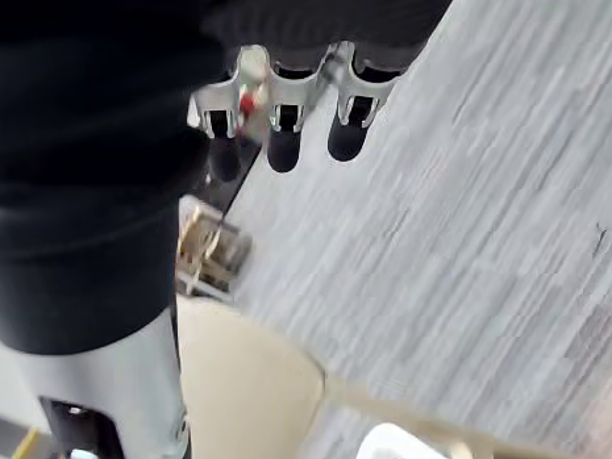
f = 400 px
- is the surface at (588, 380) closer than 30 centimetres to the camera
A. Yes
B. No
- B
- How far from the camera would you say the surface at (563, 4) is?
A. 100.9 centimetres
B. 202.9 centimetres
C. 143.1 centimetres
D. 287.7 centimetres
- C
- Okay, the surface at (607, 367) versus the surface at (59, 389): which one's closer to the camera?
A. the surface at (59, 389)
B. the surface at (607, 367)
- A
- For this image, determine the depth of the surface at (454, 175).
A. 162.0 centimetres
B. 339.8 centimetres
- A
